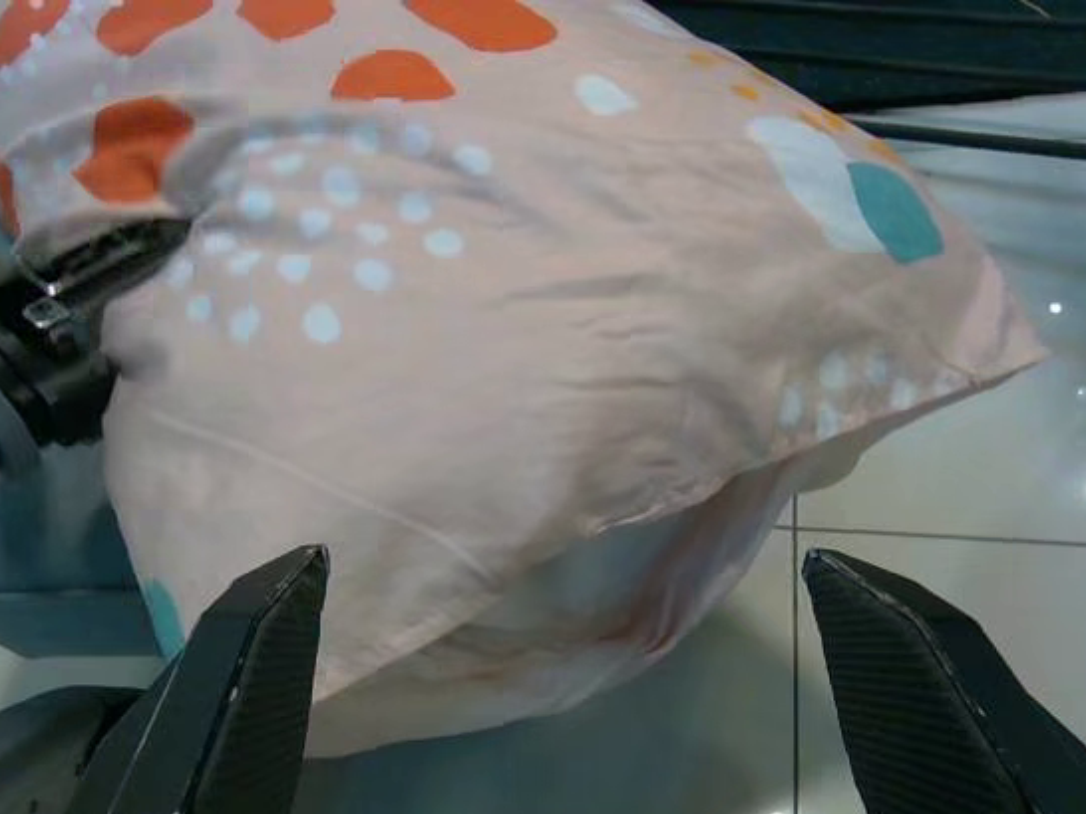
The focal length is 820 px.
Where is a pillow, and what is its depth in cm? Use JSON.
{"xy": [524, 339], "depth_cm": 25.0}
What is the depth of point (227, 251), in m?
0.289
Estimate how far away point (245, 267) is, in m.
0.281
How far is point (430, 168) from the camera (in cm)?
28.2
